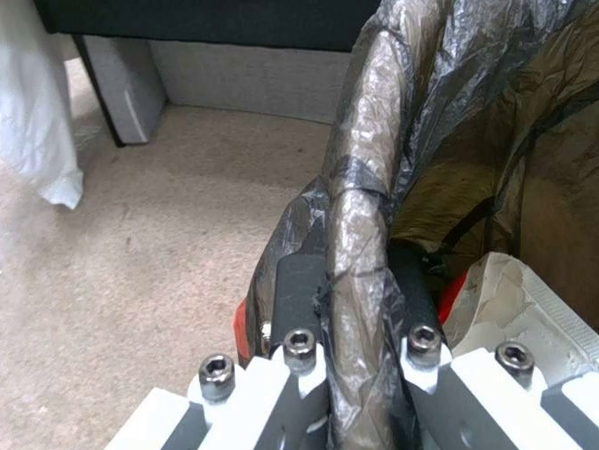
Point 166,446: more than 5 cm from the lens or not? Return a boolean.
True
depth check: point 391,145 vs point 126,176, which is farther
Point 126,176
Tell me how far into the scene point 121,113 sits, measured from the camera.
Around 70.3 cm
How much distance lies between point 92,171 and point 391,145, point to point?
Around 72.1 cm
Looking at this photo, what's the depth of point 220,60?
Around 68.9 cm
